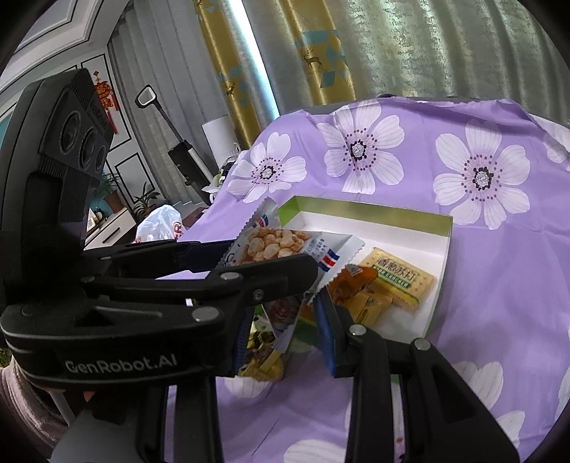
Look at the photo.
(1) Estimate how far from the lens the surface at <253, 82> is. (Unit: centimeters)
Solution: I'd say 89.6 cm.
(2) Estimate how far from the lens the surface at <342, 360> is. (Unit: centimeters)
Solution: I'd say 6.5 cm.
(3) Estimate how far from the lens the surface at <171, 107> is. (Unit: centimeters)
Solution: I'd say 133.7 cm.
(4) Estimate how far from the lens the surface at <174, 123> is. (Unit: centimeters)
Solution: I'd say 142.5 cm.
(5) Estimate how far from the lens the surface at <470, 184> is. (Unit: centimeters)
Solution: I'd say 31.6 cm.
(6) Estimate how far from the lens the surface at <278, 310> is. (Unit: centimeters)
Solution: I'd say 10.4 cm.
